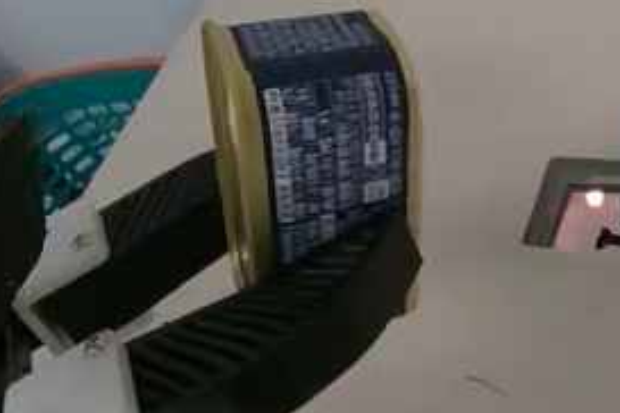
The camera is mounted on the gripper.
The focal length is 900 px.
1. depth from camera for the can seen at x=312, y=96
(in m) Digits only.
0.219
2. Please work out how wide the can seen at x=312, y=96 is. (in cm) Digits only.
5.2
